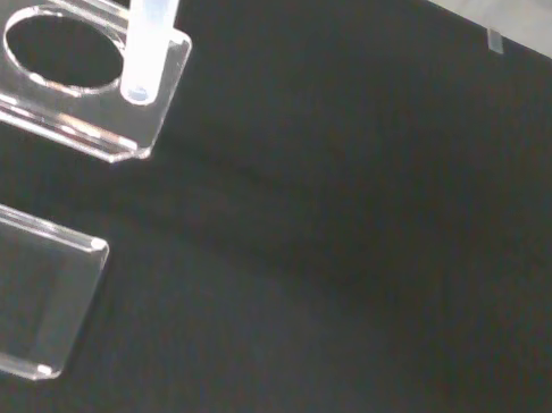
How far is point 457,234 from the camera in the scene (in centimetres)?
59.1

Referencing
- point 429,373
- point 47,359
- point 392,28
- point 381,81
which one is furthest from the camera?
point 392,28

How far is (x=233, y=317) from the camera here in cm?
45.2

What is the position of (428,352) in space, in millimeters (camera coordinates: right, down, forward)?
(110, 106, 502)

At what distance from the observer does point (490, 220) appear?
0.619m

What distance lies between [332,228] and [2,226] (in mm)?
237

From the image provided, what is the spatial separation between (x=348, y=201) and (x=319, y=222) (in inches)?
1.57

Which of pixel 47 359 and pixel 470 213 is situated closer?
pixel 47 359

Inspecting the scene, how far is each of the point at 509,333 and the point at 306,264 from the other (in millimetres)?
177

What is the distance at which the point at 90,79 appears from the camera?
521 mm

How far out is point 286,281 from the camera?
1.595ft

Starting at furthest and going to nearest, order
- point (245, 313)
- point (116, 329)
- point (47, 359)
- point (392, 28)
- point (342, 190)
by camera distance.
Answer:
point (392, 28) > point (342, 190) > point (245, 313) > point (116, 329) > point (47, 359)

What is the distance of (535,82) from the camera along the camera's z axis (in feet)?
2.634

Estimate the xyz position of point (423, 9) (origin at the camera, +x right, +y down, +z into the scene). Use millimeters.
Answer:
(167, -224, 795)

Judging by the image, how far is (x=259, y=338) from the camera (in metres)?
0.450

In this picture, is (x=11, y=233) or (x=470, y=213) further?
(x=470, y=213)

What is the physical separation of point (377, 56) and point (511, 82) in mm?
178

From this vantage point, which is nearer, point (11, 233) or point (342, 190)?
point (11, 233)

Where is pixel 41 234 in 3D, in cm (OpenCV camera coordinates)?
(-14.4, 1.7, 42.9)

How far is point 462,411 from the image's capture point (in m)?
0.483

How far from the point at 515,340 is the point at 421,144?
198 mm

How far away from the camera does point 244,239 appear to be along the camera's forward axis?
0.492 meters

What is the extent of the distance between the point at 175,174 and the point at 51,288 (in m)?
0.132
